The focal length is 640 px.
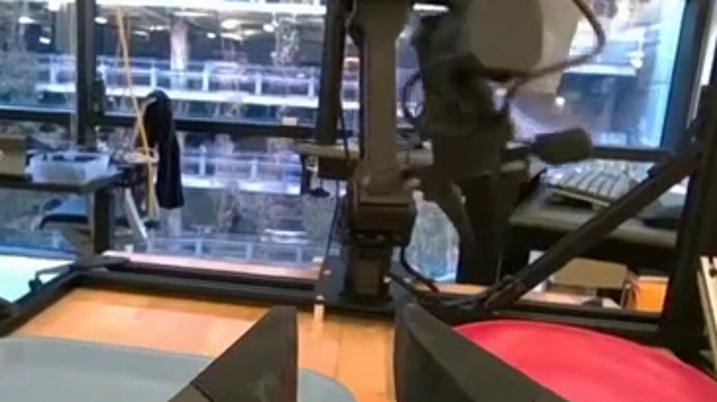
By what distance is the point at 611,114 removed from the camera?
316.3cm

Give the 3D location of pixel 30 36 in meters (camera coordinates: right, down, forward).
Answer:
(-1.654, -0.835, 3.060)

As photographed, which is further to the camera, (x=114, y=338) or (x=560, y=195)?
(x=560, y=195)

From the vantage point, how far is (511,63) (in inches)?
19.27

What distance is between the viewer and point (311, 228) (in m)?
3.24

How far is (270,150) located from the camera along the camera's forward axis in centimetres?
319.3

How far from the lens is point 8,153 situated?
6.131ft

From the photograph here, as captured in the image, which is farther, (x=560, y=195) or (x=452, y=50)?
(x=560, y=195)

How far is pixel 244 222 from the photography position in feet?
10.61

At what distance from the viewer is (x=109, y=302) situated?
2.373ft

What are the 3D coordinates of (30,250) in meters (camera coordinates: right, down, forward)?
(-1.793, 0.266, 3.283)

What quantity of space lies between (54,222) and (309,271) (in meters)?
2.20

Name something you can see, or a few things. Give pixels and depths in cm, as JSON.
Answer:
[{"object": "plate", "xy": [594, 365], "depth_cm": 65.2}]

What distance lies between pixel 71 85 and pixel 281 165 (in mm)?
1147

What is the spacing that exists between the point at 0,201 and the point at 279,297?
3.10 m

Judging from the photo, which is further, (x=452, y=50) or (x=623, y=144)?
(x=623, y=144)

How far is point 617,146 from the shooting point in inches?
125.53

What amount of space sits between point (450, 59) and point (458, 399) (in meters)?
0.48
